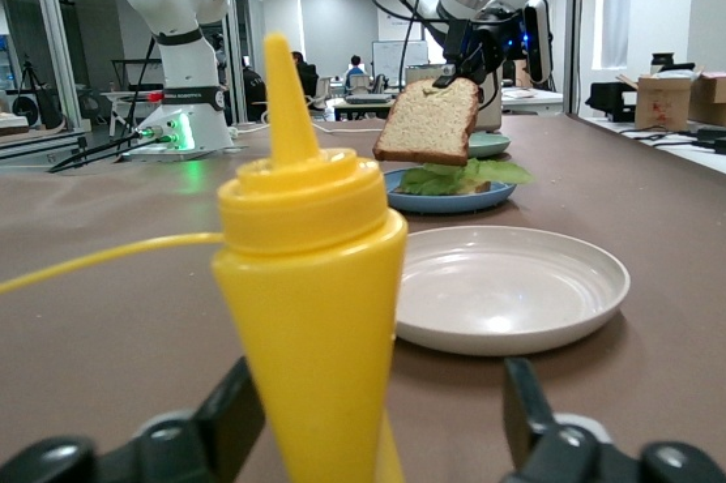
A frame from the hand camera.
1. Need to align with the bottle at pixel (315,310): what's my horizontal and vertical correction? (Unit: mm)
left: 11 mm and up: 44 mm
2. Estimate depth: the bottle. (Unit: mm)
99 mm
